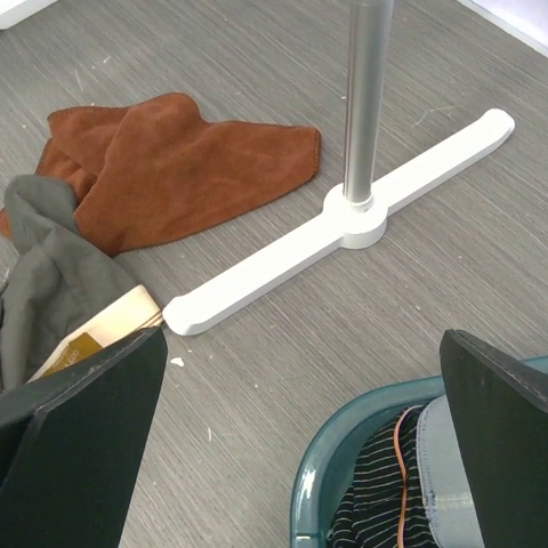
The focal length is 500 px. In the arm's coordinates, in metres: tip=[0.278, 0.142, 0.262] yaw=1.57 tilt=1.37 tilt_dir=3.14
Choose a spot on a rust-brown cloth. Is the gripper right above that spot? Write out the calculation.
Rust-brown cloth: at (164, 171)
Where the gripper would land: (299, 462)
Error right in the picture: about -0.118 m
Error up in the picture: about 0.234 m
Picture right, in the arm's axes = (cos(yaw), sin(yaw)) = (cos(1.57), sin(1.57)) = (0.001, 1.000)
Picture up, in the arm's axes = (-sin(yaw), cos(yaw)) = (-1.000, 0.001)
Move = error right * picture right + error up * picture up = -0.118 * (0.001, 1.000) + 0.234 * (-1.000, 0.001) = (-0.234, -0.118) m
Goal = tip + move = (0.278, 0.142) + (-0.234, -0.118) = (0.044, 0.024) m
Length of the move = sqrt((-0.234)^2 + (-0.118)^2) = 0.262 m
Lined up (within 0.02 m)? 0.262 >= 0.02, so no
